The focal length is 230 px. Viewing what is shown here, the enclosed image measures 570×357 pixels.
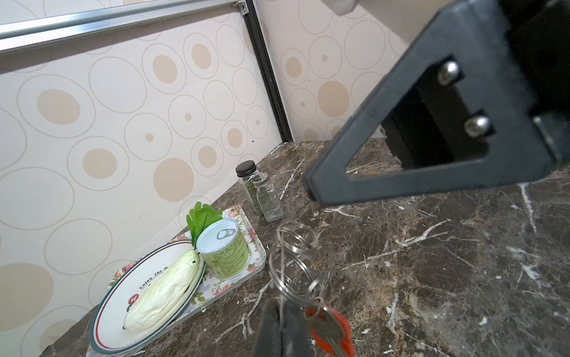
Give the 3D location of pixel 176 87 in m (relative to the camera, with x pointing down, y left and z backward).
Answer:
(-0.212, 0.273, -0.574)

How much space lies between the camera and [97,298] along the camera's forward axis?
464 mm

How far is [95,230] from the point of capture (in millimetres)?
463

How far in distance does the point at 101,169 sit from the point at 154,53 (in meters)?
0.273

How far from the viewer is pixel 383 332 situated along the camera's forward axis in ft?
0.814

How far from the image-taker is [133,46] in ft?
1.626

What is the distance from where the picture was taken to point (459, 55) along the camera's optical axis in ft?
0.280

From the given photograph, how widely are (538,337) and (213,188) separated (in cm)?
65.0

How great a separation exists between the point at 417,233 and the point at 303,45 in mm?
575

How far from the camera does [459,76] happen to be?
8.9cm

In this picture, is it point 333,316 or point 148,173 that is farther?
point 148,173

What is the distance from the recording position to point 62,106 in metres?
0.414

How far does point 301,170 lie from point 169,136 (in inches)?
13.52

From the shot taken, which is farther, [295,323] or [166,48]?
[166,48]

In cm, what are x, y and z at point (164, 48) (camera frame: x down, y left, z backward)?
(-28.8, 28.8, -54.5)

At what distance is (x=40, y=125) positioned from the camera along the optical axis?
1.295 feet

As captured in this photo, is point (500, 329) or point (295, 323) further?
point (500, 329)
